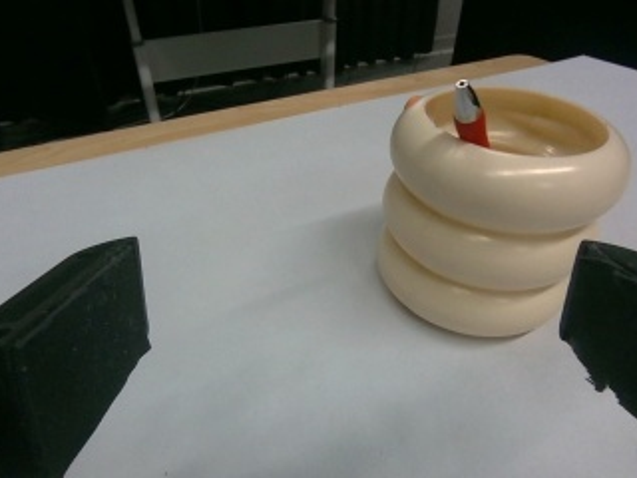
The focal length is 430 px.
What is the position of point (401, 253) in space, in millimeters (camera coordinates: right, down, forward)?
(41, 7, 218)

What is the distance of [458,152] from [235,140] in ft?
0.863

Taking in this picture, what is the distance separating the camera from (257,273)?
0.257 m

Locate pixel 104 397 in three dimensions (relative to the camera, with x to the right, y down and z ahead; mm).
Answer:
(-38, 28, 75)

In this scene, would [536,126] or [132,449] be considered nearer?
[132,449]

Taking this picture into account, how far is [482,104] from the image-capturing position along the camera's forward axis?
233mm

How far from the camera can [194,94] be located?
1988 millimetres

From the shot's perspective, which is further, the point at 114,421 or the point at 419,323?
the point at 419,323

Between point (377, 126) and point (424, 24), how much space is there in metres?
2.317

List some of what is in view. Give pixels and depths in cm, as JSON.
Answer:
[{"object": "pen", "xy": [470, 116], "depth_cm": 16.4}, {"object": "holder", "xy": [502, 214], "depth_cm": 16.9}]

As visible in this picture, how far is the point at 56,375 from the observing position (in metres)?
0.063

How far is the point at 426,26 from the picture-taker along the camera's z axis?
2.407m

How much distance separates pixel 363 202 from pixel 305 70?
1999mm

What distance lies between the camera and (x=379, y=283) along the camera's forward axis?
9.88 inches

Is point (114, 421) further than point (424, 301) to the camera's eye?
No

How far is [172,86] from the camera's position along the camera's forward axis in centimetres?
194.0

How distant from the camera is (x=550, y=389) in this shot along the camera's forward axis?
19.9 centimetres

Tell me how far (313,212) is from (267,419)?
156 mm
